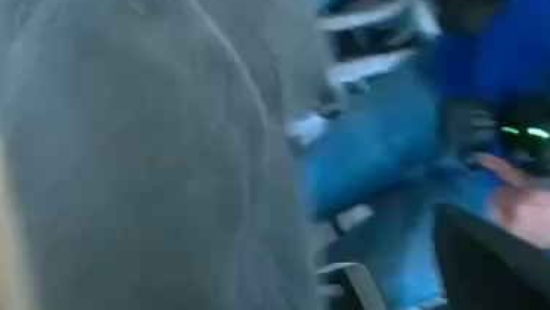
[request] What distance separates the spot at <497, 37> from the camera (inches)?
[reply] 25.0
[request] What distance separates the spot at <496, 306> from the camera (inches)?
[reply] 3.0
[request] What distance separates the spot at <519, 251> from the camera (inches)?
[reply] 3.0
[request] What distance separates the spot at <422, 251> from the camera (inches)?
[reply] 30.3
